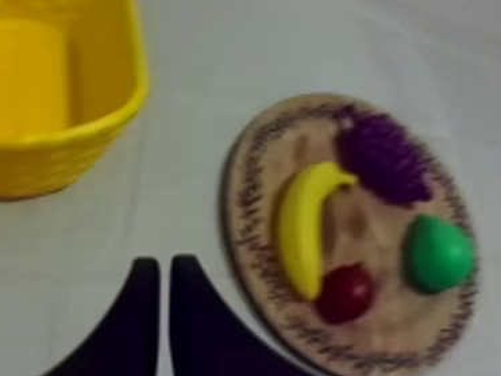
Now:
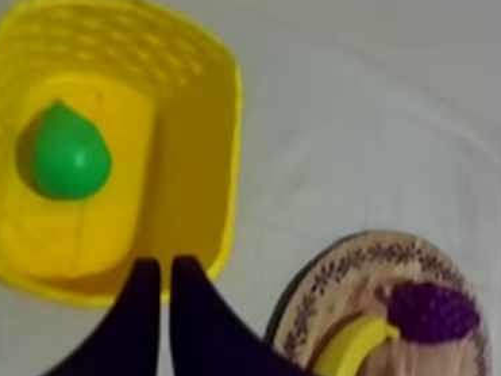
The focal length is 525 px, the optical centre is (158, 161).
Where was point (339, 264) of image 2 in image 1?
[274, 125]
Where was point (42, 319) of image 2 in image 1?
[1, 224]
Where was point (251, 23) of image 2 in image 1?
out of view
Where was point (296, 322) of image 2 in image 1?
[245, 180]
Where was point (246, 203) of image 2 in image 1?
[168, 94]
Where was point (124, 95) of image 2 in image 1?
[35, 29]
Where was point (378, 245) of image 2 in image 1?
[308, 106]
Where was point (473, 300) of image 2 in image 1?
[422, 147]
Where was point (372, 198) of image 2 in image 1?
[287, 74]
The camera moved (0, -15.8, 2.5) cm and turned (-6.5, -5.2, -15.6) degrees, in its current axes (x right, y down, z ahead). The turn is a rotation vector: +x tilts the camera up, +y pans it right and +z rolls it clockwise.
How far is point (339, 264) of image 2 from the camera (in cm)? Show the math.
Same point in image 1: (274, 125)
Lens distortion: too large to triangulate
Depth by eye ≈ 49.5 cm
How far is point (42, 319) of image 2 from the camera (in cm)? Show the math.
Same point in image 1: (1, 224)
Lens distortion: too large to triangulate
Depth by eye ≈ 41.0 cm
